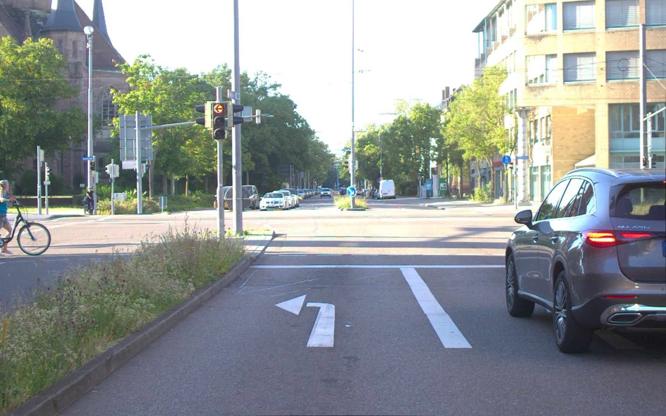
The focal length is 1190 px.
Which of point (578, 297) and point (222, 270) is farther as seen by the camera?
point (222, 270)

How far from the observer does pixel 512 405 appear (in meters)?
8.11

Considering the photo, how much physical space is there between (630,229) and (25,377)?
495 centimetres

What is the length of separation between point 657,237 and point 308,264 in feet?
40.1

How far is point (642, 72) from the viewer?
79.9 metres

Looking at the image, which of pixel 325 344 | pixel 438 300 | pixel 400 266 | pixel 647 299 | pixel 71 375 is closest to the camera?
pixel 71 375

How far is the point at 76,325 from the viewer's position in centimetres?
957

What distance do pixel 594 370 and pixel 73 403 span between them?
423cm

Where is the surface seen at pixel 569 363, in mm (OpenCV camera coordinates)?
(2024, 1342, 10074)

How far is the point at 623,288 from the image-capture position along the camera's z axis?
9.59 meters

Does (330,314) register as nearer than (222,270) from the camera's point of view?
Yes

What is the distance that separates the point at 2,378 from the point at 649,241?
525cm

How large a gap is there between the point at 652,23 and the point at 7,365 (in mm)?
76864

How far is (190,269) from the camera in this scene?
15276 millimetres

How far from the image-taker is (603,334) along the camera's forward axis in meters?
10.1

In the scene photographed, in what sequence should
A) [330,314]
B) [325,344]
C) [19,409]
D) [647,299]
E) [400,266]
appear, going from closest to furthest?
[19,409] < [647,299] < [325,344] < [330,314] < [400,266]

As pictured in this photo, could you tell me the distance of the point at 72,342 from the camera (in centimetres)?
915

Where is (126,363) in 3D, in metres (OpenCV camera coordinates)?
(-1.63, 1.26, 9.46)

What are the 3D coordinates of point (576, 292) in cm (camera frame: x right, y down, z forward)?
(212, 76, 1027)

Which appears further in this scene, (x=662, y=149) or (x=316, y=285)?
(x=662, y=149)

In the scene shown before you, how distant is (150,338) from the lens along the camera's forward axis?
10.5 metres

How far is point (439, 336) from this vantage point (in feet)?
38.3

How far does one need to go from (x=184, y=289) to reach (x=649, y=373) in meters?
5.47
